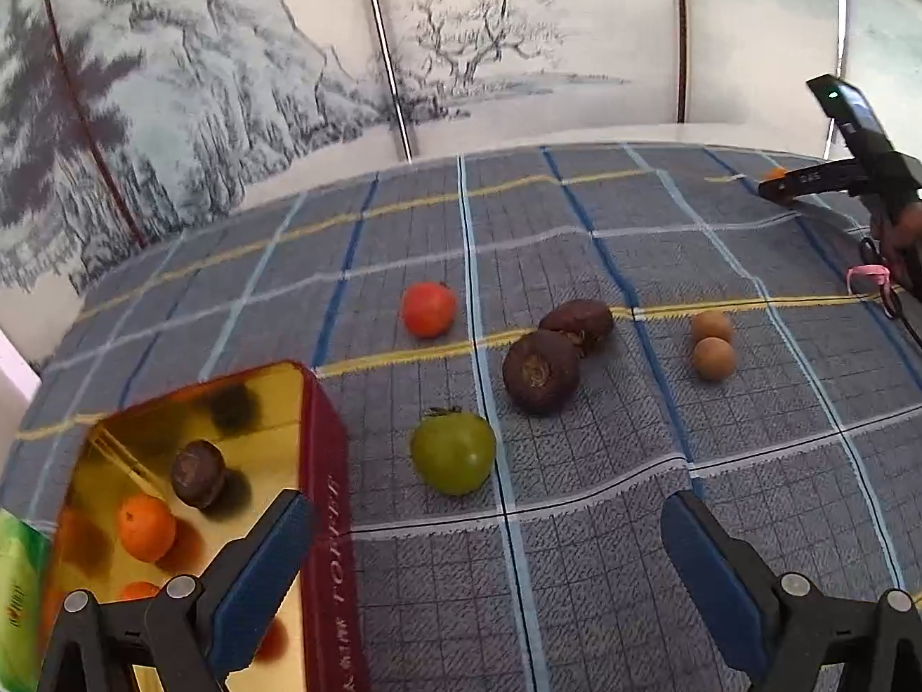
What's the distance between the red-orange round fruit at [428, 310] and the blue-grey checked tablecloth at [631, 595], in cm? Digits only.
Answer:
18.8
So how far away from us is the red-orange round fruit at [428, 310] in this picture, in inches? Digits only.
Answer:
10.0
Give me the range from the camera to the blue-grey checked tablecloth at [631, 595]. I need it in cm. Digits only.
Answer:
15.1
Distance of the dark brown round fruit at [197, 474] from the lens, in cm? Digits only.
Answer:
19.0
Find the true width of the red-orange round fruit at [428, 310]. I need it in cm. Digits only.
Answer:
3.6
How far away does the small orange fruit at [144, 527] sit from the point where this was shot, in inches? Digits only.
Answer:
6.4
